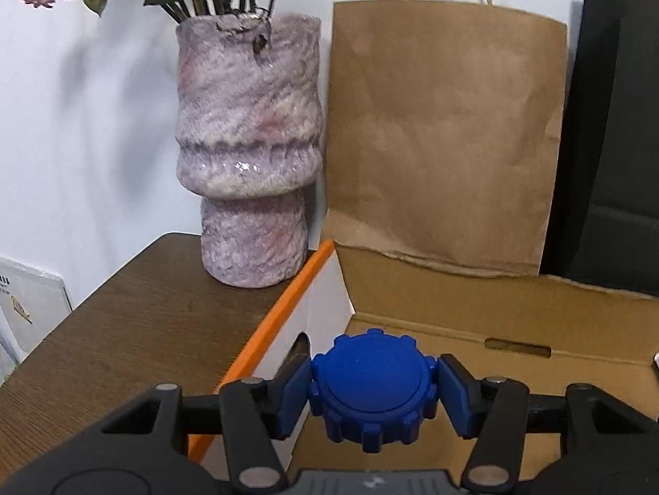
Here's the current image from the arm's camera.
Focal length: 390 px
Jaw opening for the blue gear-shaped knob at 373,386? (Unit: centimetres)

4.6 centimetres.

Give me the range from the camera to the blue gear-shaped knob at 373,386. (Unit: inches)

5.2 inches.

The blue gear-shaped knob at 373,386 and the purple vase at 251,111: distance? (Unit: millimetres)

224 millimetres.

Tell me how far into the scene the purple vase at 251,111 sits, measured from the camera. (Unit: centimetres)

26.4 centimetres.

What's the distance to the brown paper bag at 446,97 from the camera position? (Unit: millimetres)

293 millimetres.

